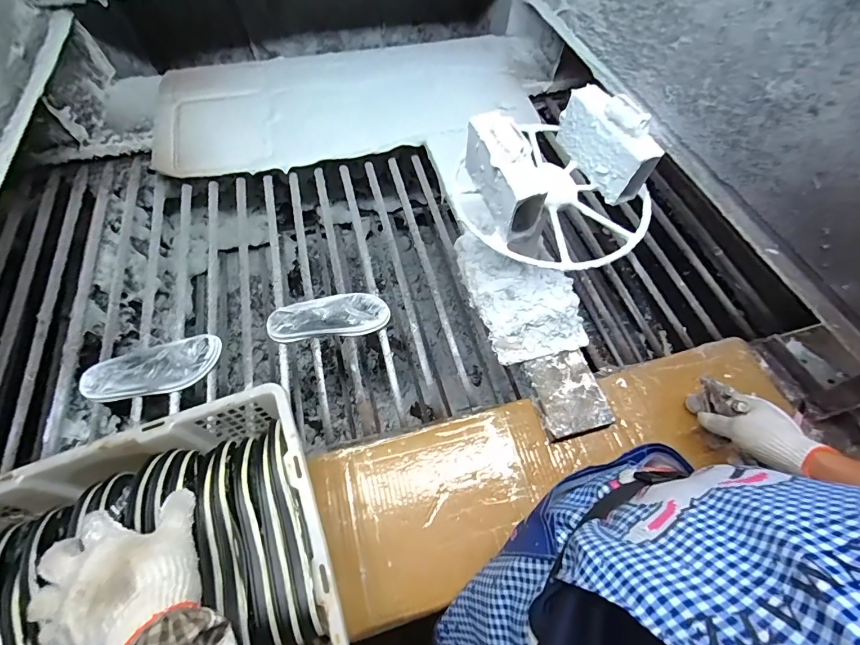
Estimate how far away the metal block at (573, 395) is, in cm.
66.8
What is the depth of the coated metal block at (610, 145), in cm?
54.0
